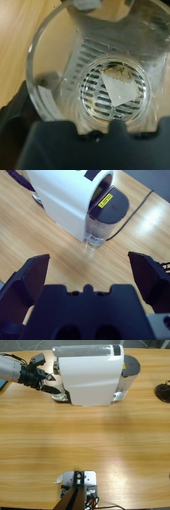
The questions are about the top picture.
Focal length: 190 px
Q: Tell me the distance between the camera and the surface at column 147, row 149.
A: ~4.9 centimeters.
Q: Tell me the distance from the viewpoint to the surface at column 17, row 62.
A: ~20.6 centimeters.
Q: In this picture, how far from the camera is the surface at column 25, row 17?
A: ~21.2 centimeters.
